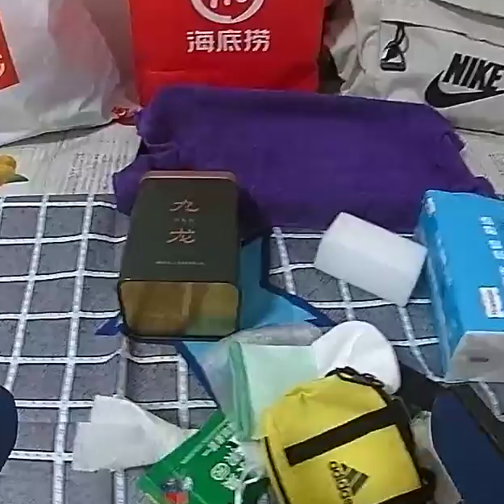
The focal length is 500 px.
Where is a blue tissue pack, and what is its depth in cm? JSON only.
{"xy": [499, 321], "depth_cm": 28.6}
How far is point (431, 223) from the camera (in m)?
0.38
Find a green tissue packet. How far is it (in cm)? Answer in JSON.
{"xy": [199, 485], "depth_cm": 25.0}
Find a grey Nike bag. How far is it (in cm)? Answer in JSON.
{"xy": [401, 41], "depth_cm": 55.1}
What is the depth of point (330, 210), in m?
0.42
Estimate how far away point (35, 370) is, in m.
0.32
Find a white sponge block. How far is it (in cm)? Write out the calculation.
Position in the image: (360, 252)
Endpoints: (323, 236), (417, 278)
Apparent span = √((417 - 323)² + (278 - 236)²) = 103 px
True span ≈ 8.0 cm
Distance = focal length · true span / apparent span = 500 · 8.0 / 103 = 38.8 cm
